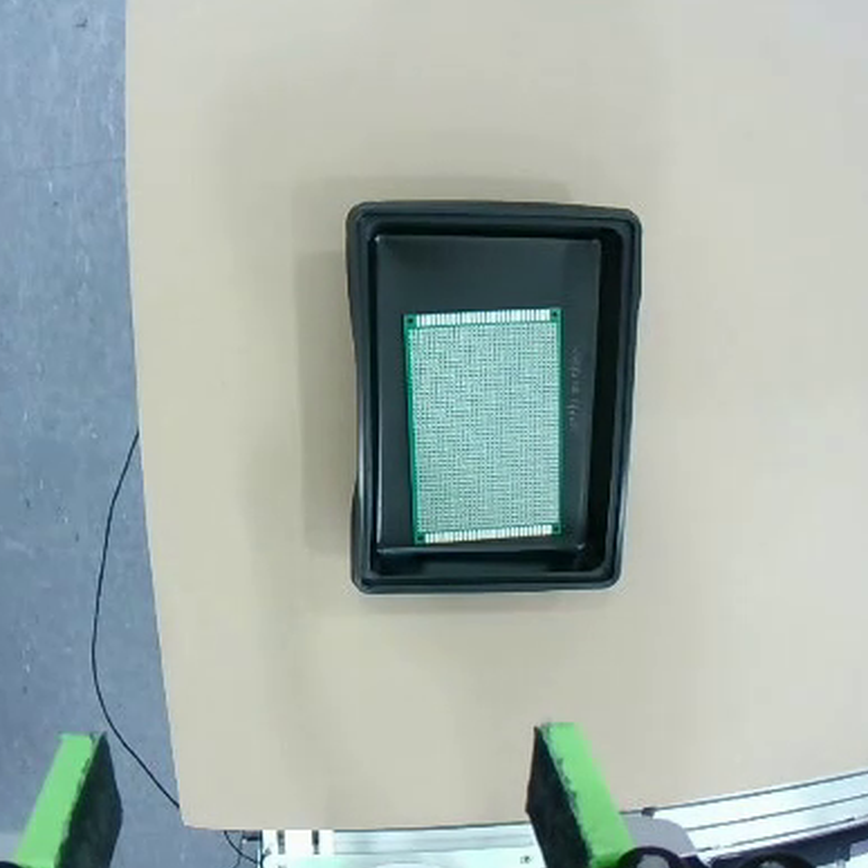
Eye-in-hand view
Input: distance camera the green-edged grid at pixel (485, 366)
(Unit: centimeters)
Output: 39.7 centimeters.
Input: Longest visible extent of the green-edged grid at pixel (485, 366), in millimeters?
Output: 119 millimeters, roughly.
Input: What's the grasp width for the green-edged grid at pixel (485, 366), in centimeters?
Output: I'd say 8.0 centimeters.
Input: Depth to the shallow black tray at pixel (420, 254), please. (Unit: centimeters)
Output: Looks like 38.1 centimeters.
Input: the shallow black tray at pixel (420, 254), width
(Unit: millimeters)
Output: Maybe 131 millimeters.
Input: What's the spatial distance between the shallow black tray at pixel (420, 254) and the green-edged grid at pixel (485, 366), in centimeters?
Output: Around 6.5 centimeters, point to point.
